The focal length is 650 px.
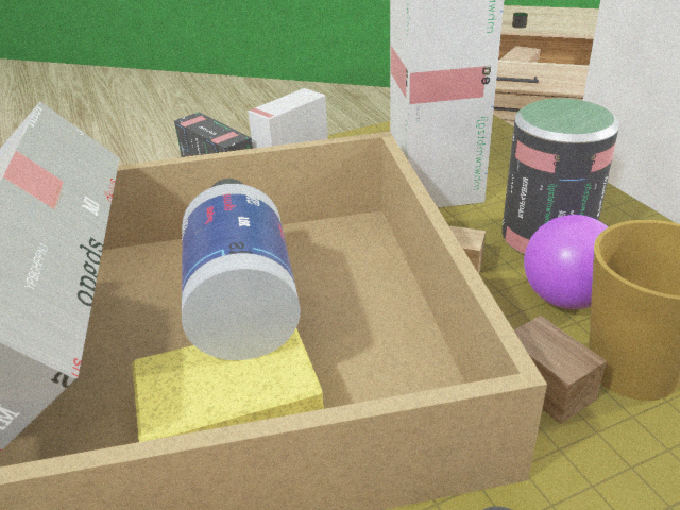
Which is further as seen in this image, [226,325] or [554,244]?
[554,244]

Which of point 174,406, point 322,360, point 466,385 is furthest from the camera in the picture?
point 322,360

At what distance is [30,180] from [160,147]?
2404mm

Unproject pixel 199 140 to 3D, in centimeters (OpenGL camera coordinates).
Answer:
(-12.6, 10.2, -58.1)

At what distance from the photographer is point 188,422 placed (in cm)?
35.1

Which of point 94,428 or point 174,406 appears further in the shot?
point 94,428

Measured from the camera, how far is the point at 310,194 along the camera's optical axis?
56.4 cm

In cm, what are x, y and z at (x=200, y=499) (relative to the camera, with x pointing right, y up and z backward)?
(-6.7, -11.7, -31.1)

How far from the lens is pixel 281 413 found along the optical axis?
364 millimetres

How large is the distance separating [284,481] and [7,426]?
0.430 feet

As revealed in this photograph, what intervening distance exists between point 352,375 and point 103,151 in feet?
0.776

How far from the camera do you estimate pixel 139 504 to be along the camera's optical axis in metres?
0.305

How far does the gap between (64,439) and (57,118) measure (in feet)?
0.699

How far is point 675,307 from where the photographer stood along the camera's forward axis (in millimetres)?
342

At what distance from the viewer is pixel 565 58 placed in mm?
2147

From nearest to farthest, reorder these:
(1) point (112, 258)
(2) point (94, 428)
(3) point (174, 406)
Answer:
(3) point (174, 406)
(2) point (94, 428)
(1) point (112, 258)

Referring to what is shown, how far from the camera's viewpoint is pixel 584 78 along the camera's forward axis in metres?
1.871

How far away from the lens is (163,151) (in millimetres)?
2639

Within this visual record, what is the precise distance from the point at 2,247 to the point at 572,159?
1.198 feet

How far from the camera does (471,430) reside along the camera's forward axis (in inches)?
12.66

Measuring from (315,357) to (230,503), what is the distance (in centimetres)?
13.6

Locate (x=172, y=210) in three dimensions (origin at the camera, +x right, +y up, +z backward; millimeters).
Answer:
(-141, 37, -547)
